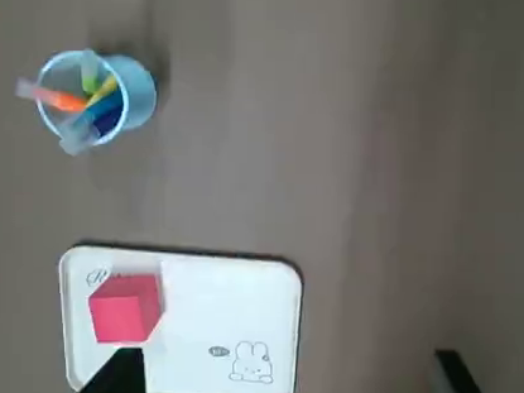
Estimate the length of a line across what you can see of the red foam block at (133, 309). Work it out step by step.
Actual size ≈ 8.4 cm
Edges: (89, 309), (160, 309)
Size in the image = 160 - 89 = 71 px
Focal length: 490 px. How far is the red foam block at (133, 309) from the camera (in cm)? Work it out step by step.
Distance = focal length · actual size / size in the image = 490 · 8.4 / 71 = 58.0 cm
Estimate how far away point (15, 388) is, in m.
0.671
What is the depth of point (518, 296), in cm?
63.0
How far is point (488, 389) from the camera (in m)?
0.666
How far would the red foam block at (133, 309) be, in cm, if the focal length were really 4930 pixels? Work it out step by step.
Distance = focal length · actual size / size in the image = 4930 · 8.4 / 71 = 583.3 cm
